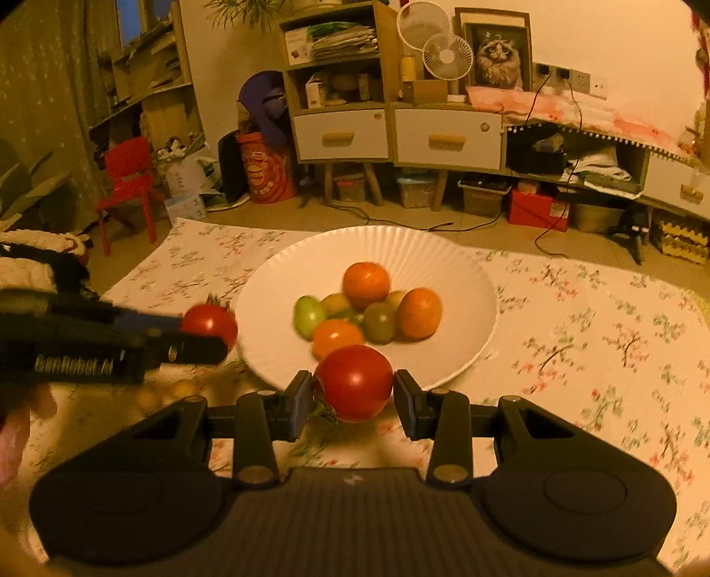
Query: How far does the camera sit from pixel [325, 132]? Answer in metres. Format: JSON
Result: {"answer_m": 1.108}
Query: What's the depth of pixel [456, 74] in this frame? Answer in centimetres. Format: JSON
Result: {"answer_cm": 91.6}
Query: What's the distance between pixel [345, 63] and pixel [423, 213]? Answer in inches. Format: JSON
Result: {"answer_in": 26.7}
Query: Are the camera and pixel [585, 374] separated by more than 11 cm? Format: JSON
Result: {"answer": true}
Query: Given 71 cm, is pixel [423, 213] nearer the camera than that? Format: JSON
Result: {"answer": false}
